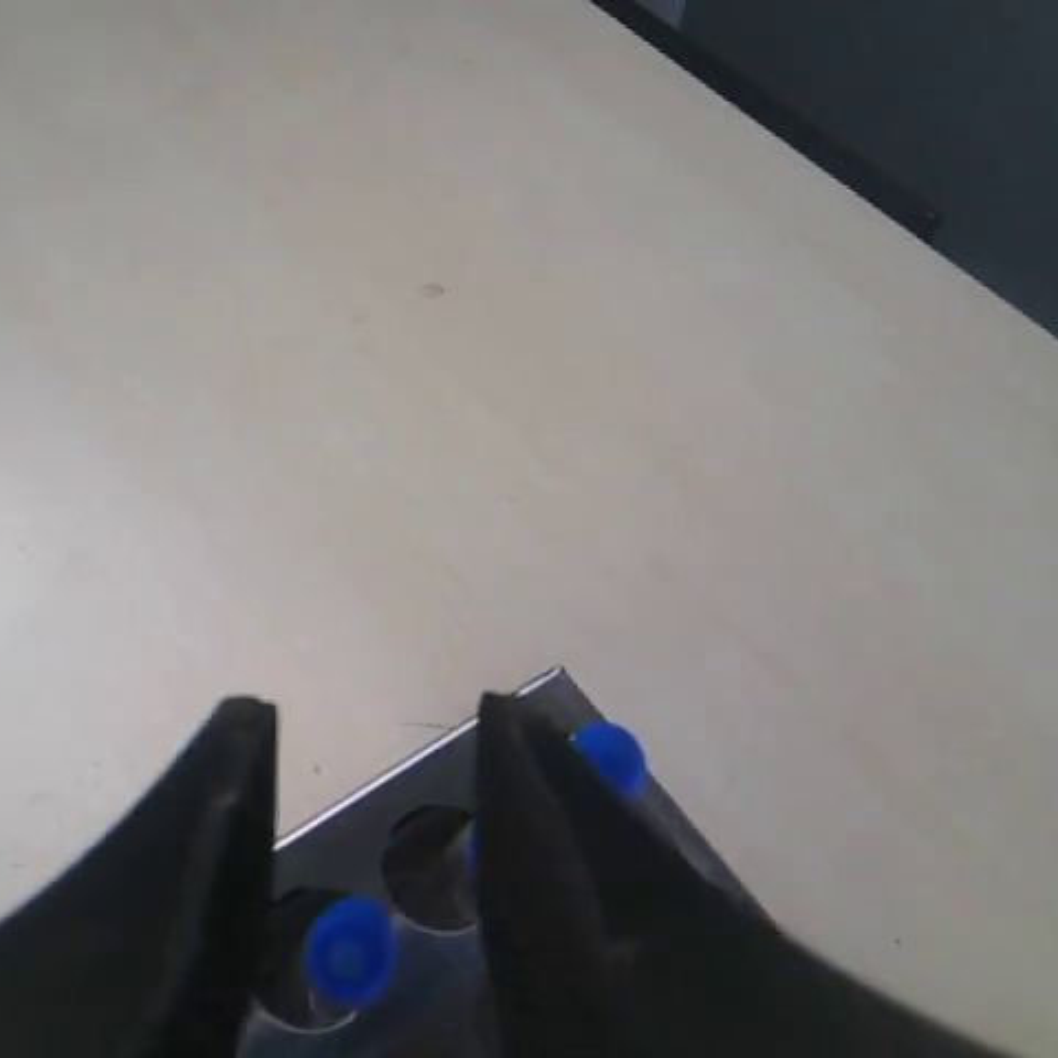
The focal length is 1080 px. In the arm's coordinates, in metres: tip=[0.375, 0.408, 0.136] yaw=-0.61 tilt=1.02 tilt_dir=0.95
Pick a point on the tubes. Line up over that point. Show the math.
Tubes: pixel (349, 951)
Going straight down, the gripper lands at: (366, 881)
Error right in the picture ~ -0.002 m
Error up in the picture ~ -0.009 m
Picture right, in the arm's axes = (cos(yaw), sin(yaw)) = (cos(-0.61), sin(-0.61)) = (0.820, -0.573)
Picture up, in the arm's axes = (-sin(yaw), cos(yaw)) = (0.573, 0.820)
Move = error right * picture right + error up * picture up = -0.002 * (0.820, -0.573) + (-0.009) * (0.573, 0.820) = (-0.007, -0.006) m
Target = tip + move = (0.375, 0.408) + (-0.007, -0.006) = (0.368, 0.402) m
Length of the move = sqrt((-0.007)**2 + (-0.006)**2) = 0.009 m
Lined up before the move (within 0.02 m)? 0.009 < 0.02, so yes
